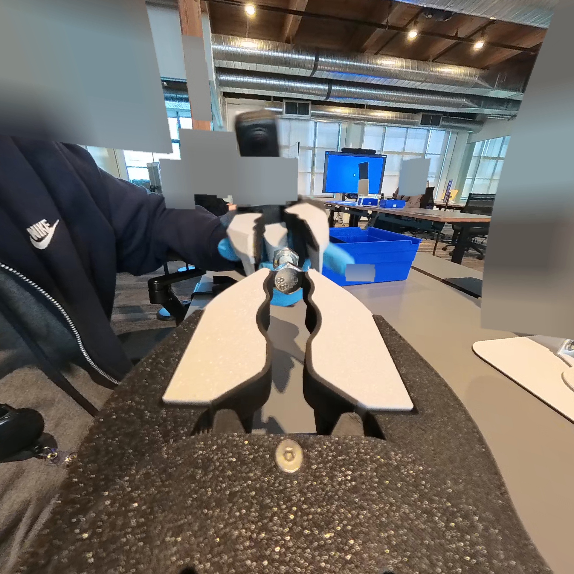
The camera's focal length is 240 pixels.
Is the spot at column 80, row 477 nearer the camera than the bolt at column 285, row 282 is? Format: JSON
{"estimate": true}
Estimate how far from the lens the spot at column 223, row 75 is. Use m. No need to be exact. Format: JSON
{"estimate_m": 3.88}
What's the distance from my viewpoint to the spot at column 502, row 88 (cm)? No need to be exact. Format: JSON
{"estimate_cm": 418}
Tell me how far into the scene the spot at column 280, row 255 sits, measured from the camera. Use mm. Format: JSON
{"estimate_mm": 153}
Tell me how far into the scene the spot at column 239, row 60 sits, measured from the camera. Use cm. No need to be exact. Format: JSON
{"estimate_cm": 350}
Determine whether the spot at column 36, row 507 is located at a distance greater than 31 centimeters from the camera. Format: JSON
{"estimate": false}
